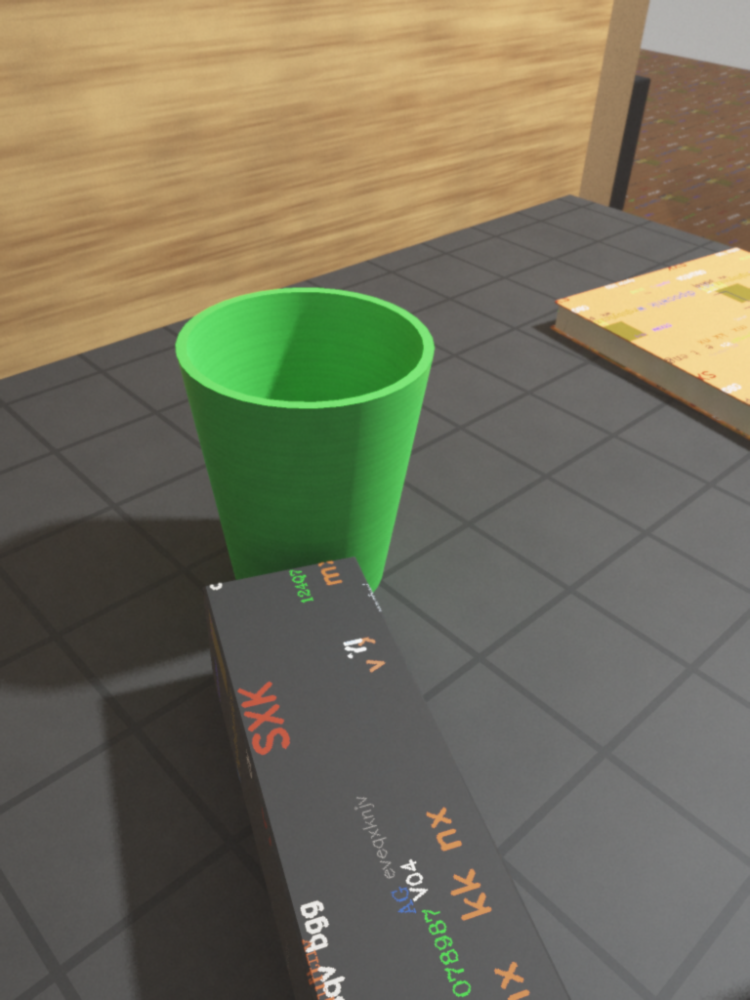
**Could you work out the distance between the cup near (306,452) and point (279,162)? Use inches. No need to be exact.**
Approximately 11 inches

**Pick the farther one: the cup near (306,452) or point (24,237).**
Point (24,237)

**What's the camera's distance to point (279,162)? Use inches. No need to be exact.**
Approximately 18 inches

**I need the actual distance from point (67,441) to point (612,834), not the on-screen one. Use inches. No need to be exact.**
Approximately 10 inches

